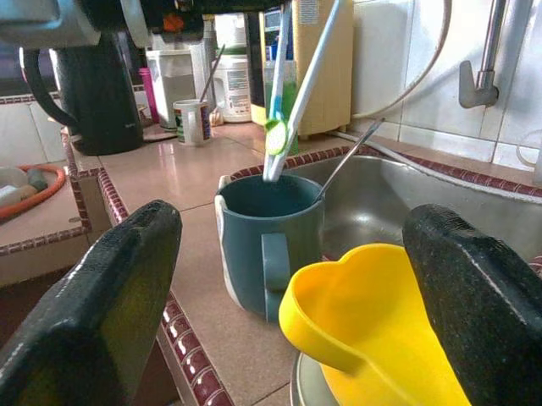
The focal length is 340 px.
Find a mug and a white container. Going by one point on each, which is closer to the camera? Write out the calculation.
Mug: at (269, 223), depth ~ 21.8 cm
White container: at (170, 67), depth ~ 89.6 cm
Depths: 21.8 < 89.6
Answer: mug
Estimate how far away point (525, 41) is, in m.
0.49
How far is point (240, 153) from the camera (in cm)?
69.8
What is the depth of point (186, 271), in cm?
33.5
